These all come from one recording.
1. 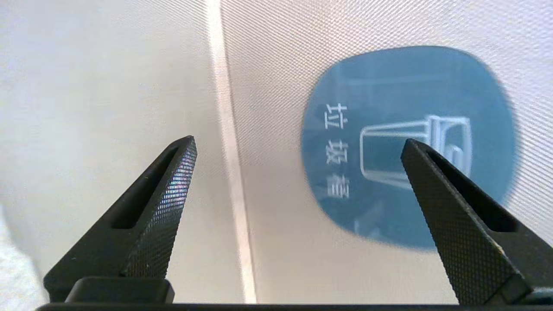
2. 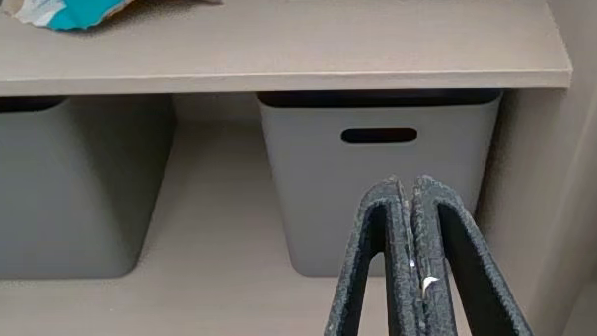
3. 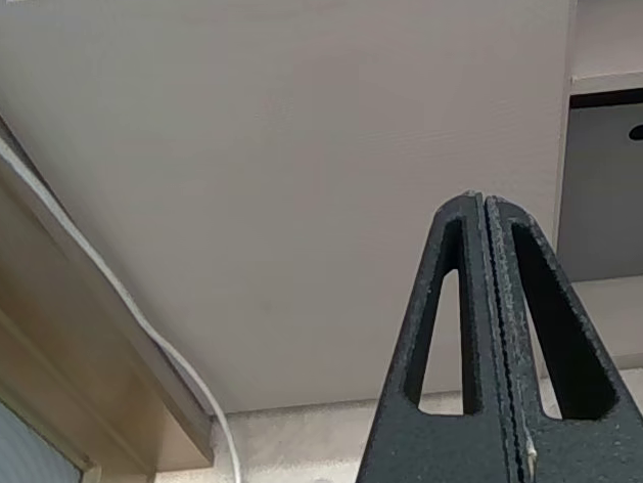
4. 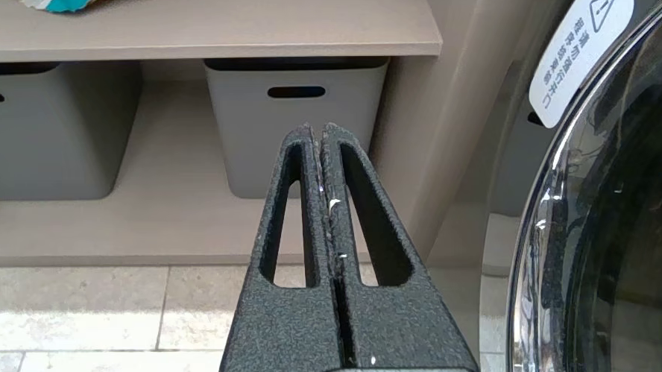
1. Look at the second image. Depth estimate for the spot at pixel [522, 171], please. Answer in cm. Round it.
62
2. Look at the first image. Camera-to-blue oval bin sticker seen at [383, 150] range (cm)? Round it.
14
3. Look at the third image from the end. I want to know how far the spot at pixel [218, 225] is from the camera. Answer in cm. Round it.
94
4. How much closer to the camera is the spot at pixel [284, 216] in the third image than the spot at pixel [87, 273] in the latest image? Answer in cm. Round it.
21
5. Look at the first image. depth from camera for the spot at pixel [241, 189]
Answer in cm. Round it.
21
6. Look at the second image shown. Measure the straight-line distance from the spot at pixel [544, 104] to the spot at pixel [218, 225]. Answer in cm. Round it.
53
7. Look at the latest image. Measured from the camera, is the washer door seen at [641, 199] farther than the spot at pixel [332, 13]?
No.
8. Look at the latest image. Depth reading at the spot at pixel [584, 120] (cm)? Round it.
27
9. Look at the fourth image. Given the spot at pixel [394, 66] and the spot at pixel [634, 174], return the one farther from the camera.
spot at pixel [394, 66]
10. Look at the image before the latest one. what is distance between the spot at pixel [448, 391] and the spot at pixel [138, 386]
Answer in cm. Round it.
35
